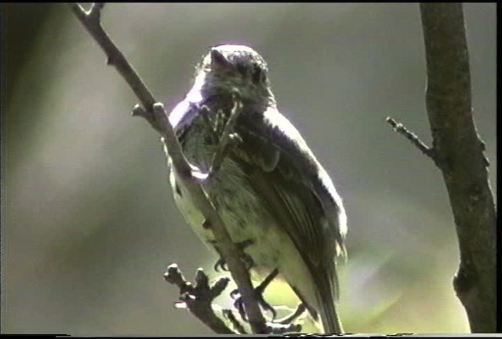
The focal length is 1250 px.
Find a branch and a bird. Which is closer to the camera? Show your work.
Branch: pixel (177, 160), depth ≈ 40.1 cm
Bird: pixel (260, 180), depth ≈ 47.6 cm
Compare the depths: 40.1 < 47.6
Answer: branch
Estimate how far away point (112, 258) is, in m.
0.550
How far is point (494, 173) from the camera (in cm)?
45.0
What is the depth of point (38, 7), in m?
0.466
